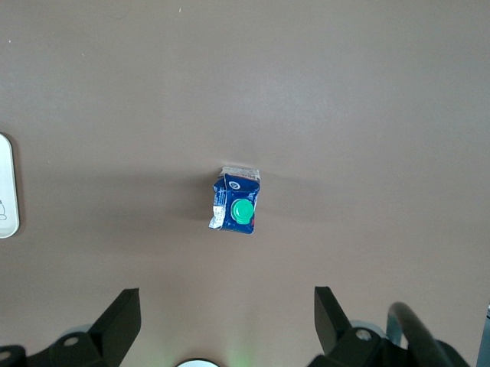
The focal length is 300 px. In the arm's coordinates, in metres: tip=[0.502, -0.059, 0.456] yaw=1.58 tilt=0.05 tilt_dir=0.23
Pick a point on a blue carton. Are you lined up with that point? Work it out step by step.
Blue carton: pixel (237, 186)
Where the gripper would land: (235, 196)
Gap right in the picture ≈ 0.003 m
Gap up in the picture ≈ 0.012 m
Picture right, in the arm's axes = (cos(yaw), sin(yaw)) = (cos(1.58), sin(1.58)) = (-0.009, 1.000)
Picture up, in the arm's axes = (-sin(yaw), cos(yaw)) = (-1.000, -0.009)
Move = gap right × picture right + gap up × picture up = 0.003 × (-0.009, 1.000) + 0.012 × (-1.000, -0.009) = (-0.012, 0.003) m
Goal = tip + move = (0.502, -0.059) + (-0.012, 0.003) = (0.490, -0.056) m
Distance to move = √((-0.012)² + 0.003²) = 0.012 m
Lined up (within 0.02 m)? 0.012 < 0.02, so yes
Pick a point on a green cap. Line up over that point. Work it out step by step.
Green cap: pixel (242, 208)
Where the gripper would land: (235, 196)
Gap right in the picture ≈ 0.010 m
Gap up in the picture ≈ -0.016 m
Picture right, in the arm's axes = (cos(yaw), sin(yaw)) = (cos(1.58), sin(1.58)) = (-0.009, 1.000)
Picture up, in the arm's axes = (-sin(yaw), cos(yaw)) = (-1.000, -0.009)
Move = gap right × picture right + gap up × picture up = 0.010 × (-0.009, 1.000) + (-0.016) × (-1.000, -0.009) = (0.016, 0.010) m
Goal = tip + move = (0.502, -0.059) + (0.016, 0.010) = (0.518, -0.049) m
Distance to move = √(0.016² + 0.010²) = 0.019 m
Lined up before moving (within 0.02 m)? 0.019 < 0.02, so yes
